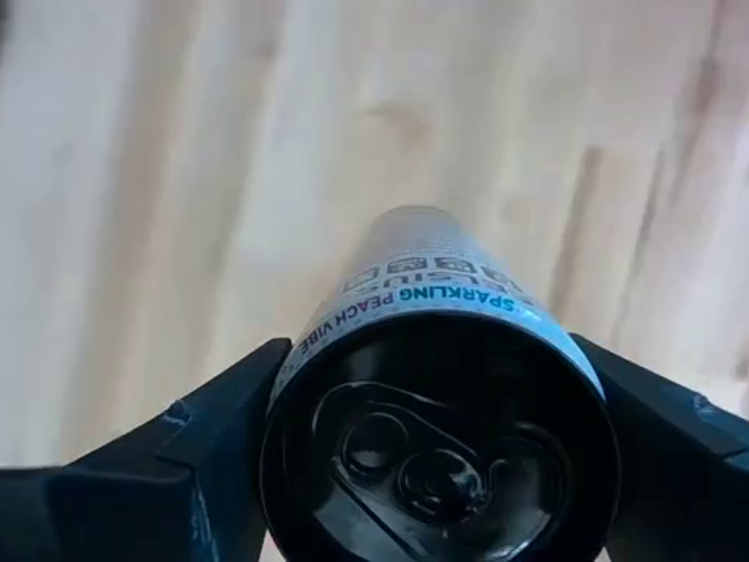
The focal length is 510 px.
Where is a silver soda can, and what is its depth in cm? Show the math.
Position in the image: (439, 450)
Edge pixels: (273, 384), (599, 384)
Span in the image = 599 - 273 = 326 px
Physical span: about 4.9 cm
Distance from the camera = focal length * physical span / span in the image = 510 * 4.9 / 326 = 7.7 cm
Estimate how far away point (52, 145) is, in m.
0.268
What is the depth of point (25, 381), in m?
0.274
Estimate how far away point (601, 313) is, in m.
0.292
